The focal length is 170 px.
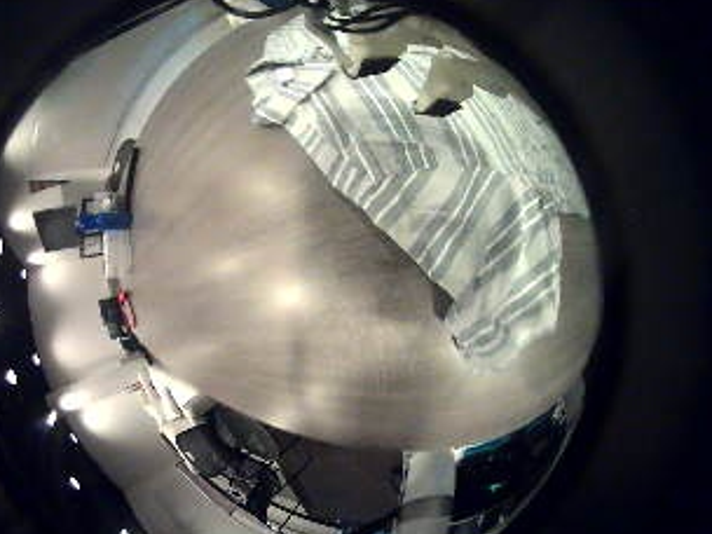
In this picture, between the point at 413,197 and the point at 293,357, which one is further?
the point at 293,357

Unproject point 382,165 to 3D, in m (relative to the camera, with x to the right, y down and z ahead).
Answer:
(0.026, -0.082, 0.140)

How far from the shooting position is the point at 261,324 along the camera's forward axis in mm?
191

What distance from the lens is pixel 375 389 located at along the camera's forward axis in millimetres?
167

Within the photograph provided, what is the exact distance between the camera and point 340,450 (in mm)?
1037

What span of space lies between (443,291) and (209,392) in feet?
1.53

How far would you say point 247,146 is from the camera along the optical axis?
7.29 inches

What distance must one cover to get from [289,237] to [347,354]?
140 mm

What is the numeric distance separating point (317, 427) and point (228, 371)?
180mm

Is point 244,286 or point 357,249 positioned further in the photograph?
point 244,286

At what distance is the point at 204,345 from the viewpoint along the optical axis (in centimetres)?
21.9

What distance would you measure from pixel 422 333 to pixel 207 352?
35.1 centimetres

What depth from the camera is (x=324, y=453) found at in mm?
1062

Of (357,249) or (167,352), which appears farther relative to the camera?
(167,352)

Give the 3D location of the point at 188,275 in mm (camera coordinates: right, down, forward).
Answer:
(-294, 4, 219)

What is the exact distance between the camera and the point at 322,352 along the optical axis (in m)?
0.18

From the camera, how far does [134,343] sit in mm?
1548

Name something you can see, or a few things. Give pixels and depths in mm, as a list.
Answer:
- table (291,277): 180 mm
